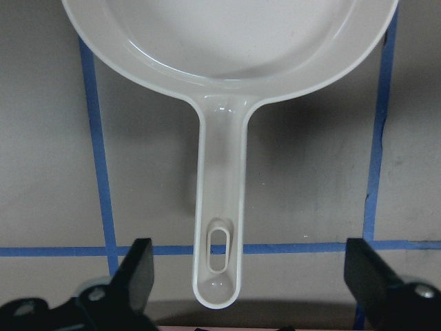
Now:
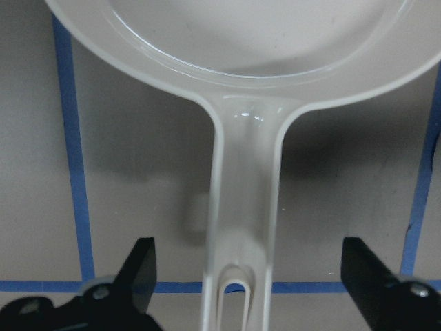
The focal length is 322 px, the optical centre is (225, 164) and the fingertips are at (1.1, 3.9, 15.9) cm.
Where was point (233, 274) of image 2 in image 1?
[218, 224]
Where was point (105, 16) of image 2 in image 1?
[119, 40]
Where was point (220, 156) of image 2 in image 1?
[203, 143]
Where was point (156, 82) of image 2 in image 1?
[156, 86]
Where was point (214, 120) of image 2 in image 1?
[199, 114]
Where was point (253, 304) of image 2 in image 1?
[232, 247]
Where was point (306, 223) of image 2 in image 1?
[282, 195]
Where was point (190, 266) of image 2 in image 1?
[188, 232]
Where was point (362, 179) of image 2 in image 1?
[325, 158]
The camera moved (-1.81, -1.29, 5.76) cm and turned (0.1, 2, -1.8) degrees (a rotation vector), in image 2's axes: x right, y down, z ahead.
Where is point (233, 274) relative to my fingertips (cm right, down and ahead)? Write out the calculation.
Match in image 1: (218, 224)
Lens distortion: small
Without the rotation = (218, 224) rotated by (-0.1, -2, 1.8) degrees = (205, 224)
Disparity in y = 224 - 274 = -50 px
Pixels from centre = 224 - 164 = 60 px
Depth = (focal length * move down - pixels from centre * move ahead) / disparity = (322 * (-1.29) - 60 * 5.76) / (-50) = (-415.38 - 345.6) / (-50) = -760.98 / (-50) = 15.2 cm
Right of the camera = (x - centre x) * depth / focal length = (233 - 225) * 15.2 / 322 = 0.4 cm
Down from the camera = (y - centre y) * depth / focal length = (274 - 164) * 15.2 / 322 = 5.2 cm
From the fingertips = (right, down, depth) - fingertips = (0.4, 5.2, 15.2) - (1.1, 3.9, 15.9) = (-0.7, 1.3, -0.7) cm
Would closing now pinch that exact spot? maybe
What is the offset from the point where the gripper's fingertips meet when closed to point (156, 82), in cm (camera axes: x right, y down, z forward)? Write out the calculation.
Match in image 1: (156, 86)
Lens distortion: small
Without the rotation = (156, 86) rotated by (-0.1, -2, 1.8) degrees = (147, 84)
Disparity in x = 147 - 156 = -9 px, too small to triangulate
Estimated depth: about 16.1 cm
Right of the camera = (x - centre x) * depth / focal length = (156 - 225) * 16.1 / 322 = -3.5 cm
Down from the camera = (y - centre y) * depth / focal length = (82 - 164) * 16.1 / 322 = -4.1 cm
From the fingertips = (right, down, depth) - fingertips = (-3.5, -4.1, 16.1) - (1.1, 3.9, 15.9) = (-4.6, -8.0, 0.2) cm
Would closing now pinch that exact spot? no
